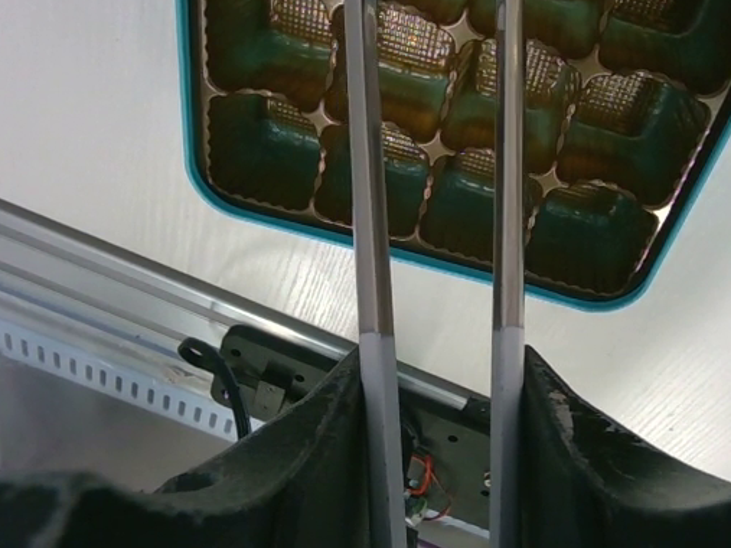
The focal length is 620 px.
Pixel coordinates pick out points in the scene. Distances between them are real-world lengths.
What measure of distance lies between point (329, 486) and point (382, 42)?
0.175 meters

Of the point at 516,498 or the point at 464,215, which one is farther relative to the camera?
the point at 464,215

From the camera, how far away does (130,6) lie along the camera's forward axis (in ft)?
0.918

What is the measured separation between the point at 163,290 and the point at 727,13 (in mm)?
314

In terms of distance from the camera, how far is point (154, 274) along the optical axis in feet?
1.225

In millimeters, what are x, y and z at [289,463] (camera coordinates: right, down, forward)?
(-9, 24, 81)

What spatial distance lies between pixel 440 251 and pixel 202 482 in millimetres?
183

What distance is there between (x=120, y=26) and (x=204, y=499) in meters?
0.272

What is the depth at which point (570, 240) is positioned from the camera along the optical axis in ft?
0.790

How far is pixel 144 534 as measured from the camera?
0.129 feet

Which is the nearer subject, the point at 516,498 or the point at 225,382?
the point at 516,498

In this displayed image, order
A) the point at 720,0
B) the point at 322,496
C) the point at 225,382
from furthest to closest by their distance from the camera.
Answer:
the point at 225,382, the point at 720,0, the point at 322,496

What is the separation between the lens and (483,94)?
22.2 centimetres

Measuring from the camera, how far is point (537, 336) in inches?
12.92

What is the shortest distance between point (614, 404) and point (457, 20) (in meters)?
0.242

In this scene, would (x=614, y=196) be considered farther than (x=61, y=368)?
No

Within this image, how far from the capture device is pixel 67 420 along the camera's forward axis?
0.490m

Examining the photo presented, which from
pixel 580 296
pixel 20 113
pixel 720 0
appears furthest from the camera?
pixel 20 113

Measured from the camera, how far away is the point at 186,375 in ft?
1.374

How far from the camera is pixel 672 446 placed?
13.80 inches

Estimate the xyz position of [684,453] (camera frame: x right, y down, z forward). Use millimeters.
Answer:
(191, 108, 351)

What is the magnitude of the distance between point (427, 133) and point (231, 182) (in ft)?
0.276

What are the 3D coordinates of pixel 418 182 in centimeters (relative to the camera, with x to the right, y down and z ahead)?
(2.2, -3.6, 24.5)
